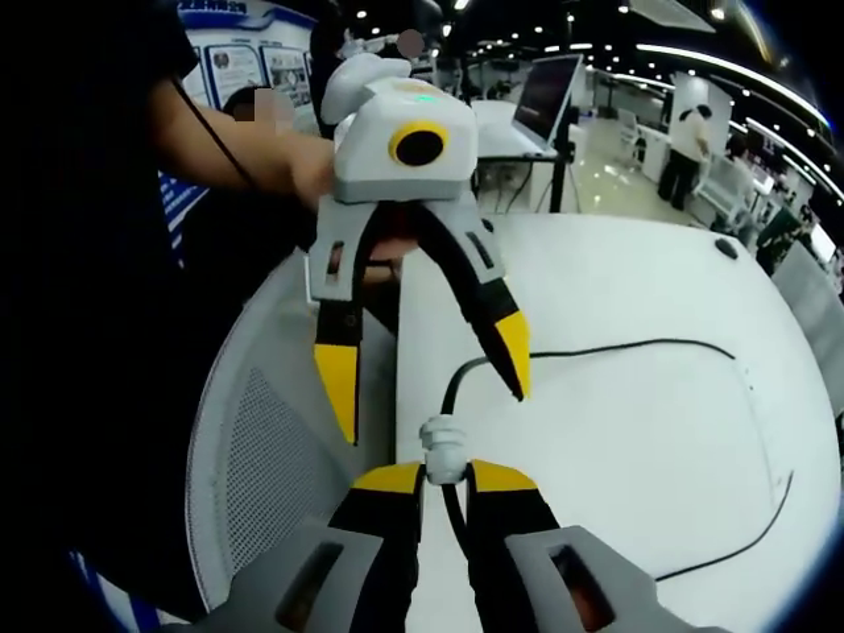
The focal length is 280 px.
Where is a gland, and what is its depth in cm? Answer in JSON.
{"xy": [445, 450], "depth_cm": 11.6}
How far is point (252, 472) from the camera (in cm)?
17.9
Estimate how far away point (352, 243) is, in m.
0.139
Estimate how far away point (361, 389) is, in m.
0.326
